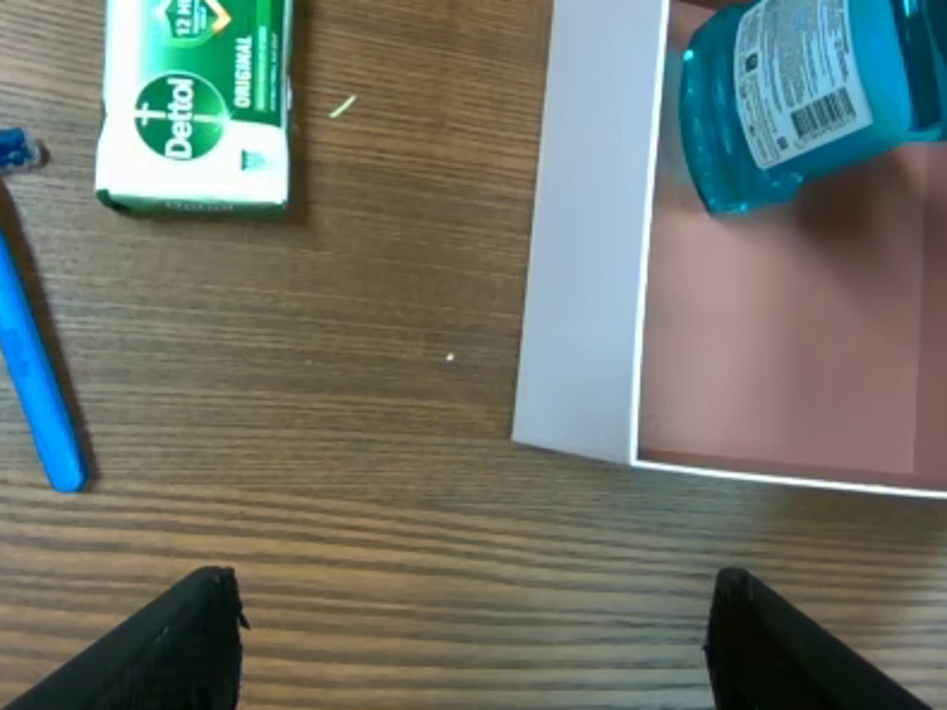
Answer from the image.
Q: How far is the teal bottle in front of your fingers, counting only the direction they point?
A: 16.3 centimetres
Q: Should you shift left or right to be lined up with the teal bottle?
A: right
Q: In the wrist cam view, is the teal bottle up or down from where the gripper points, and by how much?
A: 4.6 centimetres up
